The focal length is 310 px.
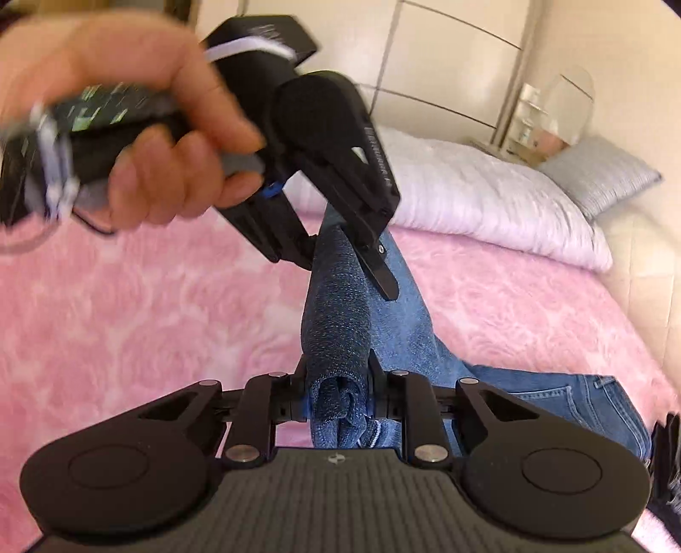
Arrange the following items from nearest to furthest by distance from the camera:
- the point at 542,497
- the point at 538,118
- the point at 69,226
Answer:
the point at 542,497, the point at 69,226, the point at 538,118

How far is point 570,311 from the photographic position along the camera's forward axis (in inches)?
23.64

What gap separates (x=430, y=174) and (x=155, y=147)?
2.271 ft

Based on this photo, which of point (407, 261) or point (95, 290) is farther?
point (407, 261)

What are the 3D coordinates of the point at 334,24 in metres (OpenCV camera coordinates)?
(-0.013, -1.562, 1.376)

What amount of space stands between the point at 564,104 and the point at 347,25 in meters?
1.34

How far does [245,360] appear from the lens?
36.0 centimetres

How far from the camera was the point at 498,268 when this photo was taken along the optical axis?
0.67 metres

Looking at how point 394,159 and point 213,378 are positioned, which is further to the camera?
point 394,159

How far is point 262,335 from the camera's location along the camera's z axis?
0.40 meters

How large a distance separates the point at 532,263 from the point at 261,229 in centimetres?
79.2

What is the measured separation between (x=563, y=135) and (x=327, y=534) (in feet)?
6.31

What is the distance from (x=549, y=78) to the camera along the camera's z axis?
1.29m

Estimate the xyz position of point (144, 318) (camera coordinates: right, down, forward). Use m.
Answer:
(-0.260, 0.039, 0.371)

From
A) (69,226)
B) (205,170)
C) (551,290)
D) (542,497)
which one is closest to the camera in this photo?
(542,497)

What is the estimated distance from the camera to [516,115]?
156.1 cm

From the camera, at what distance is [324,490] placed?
0.156ft

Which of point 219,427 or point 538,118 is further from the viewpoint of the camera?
point 538,118

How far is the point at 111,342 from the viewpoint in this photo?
325mm

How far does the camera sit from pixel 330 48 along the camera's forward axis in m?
1.48

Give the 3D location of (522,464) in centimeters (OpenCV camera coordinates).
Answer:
(3.7, 3.5, 4.8)

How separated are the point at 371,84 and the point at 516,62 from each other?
1.05 meters
